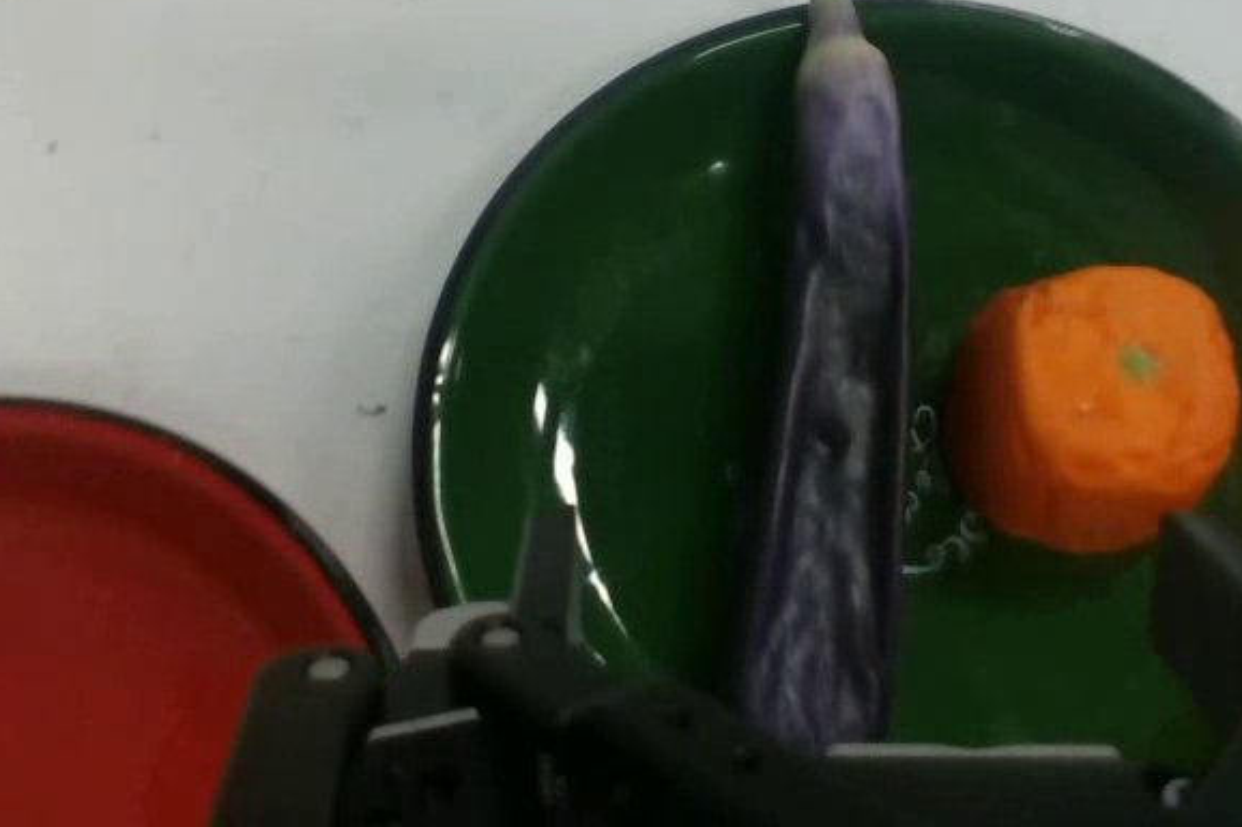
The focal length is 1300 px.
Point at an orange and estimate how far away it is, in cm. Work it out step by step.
Position in the image: (1092, 409)
Edge pixels: (948, 409), (1238, 409)
Size in pixels = 1238 - 948 = 290 px
Actual size ≈ 6.3 cm
Distance = focal length · actual size / size in pixels = 1300 · 6.3 / 290 = 28.2 cm
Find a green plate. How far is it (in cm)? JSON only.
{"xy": [598, 357], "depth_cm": 33.2}
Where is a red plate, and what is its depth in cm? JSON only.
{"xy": [104, 634], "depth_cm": 31.0}
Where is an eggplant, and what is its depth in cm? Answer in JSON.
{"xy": [836, 422], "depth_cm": 28.6}
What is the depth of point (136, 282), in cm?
35.7
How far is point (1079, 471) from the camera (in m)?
0.259
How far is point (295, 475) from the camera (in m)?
0.334
